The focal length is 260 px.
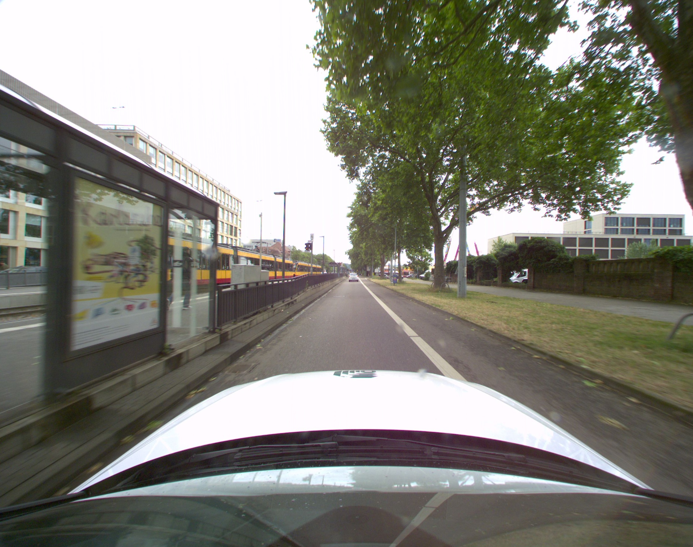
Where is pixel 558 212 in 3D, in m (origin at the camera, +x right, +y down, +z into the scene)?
(13.73, -3.90, 17.16)

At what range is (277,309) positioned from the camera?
29.6 feet

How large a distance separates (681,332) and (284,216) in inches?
455

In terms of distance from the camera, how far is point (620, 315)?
8.79 metres

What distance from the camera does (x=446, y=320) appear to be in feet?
27.2

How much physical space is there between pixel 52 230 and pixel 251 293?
4801 millimetres

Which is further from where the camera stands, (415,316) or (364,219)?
(364,219)

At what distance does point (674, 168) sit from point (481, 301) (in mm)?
8665

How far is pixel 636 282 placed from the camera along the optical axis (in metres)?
14.1

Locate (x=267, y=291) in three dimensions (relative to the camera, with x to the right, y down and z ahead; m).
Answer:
(-2.70, 0.62, 8.39)

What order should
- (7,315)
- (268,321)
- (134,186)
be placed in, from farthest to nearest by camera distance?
(7,315) → (268,321) → (134,186)

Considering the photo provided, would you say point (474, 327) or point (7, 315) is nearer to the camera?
point (474, 327)

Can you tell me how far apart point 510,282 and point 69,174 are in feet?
96.6

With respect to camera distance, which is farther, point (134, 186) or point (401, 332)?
point (401, 332)

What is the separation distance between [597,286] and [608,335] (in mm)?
14346

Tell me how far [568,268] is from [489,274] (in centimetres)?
1263

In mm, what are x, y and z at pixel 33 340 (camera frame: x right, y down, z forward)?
(-5193, 1102, 4233)

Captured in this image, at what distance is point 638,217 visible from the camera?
78585 mm

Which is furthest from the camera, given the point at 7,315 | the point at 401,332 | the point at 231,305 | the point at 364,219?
the point at 364,219

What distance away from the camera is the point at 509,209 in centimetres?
2121

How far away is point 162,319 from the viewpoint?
12.4 ft

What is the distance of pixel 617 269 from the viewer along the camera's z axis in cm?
1533

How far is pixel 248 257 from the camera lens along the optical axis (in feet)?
86.0
